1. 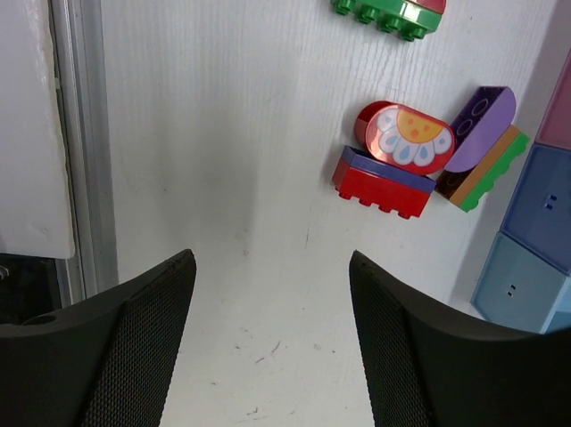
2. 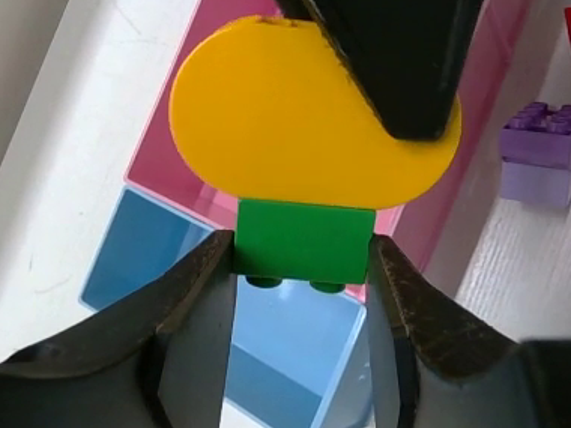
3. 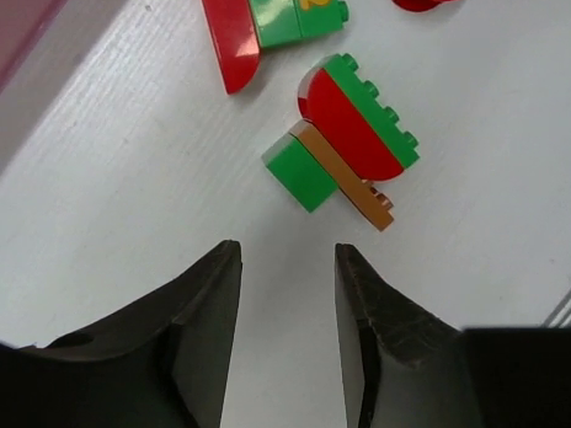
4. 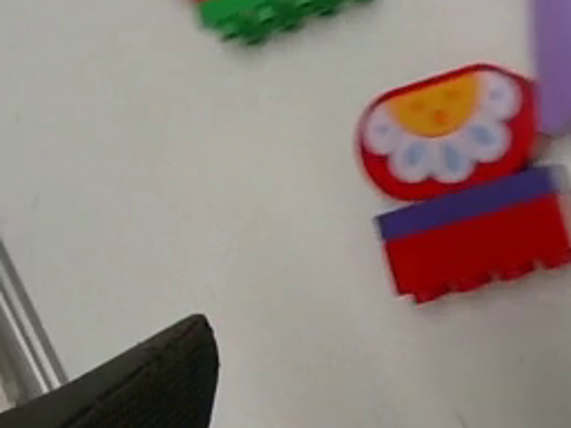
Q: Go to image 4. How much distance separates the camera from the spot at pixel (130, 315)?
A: around 0.389 metres
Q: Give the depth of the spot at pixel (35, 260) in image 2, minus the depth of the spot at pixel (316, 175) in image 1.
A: 0.211 metres
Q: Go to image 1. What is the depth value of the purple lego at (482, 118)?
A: around 0.229 metres
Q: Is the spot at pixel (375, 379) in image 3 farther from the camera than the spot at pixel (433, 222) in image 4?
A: no
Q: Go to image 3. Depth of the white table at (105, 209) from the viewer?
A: around 0.250 metres
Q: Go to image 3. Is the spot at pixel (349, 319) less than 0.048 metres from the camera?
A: no
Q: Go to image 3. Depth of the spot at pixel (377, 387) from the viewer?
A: around 0.069 metres
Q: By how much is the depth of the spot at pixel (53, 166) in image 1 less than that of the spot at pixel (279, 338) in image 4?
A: 0.099 metres
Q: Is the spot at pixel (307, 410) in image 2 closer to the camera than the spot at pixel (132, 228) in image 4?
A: yes
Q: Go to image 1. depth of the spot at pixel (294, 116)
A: around 0.255 metres
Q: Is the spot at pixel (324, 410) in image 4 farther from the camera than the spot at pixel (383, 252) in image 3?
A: yes
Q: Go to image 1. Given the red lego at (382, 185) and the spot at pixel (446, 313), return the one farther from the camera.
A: the red lego at (382, 185)
